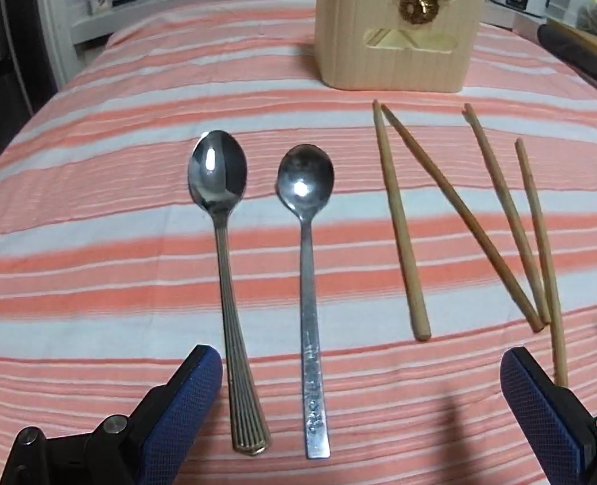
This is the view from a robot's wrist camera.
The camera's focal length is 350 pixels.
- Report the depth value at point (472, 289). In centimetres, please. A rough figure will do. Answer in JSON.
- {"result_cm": 17}
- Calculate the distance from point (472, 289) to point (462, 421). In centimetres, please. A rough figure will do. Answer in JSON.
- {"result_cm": 7}
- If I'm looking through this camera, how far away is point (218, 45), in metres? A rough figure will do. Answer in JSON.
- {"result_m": 0.45}
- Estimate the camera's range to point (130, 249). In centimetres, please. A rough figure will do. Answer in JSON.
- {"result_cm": 20}
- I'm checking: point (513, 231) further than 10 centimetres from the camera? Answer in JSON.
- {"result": true}
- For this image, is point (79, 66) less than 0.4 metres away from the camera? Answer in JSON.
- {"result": false}
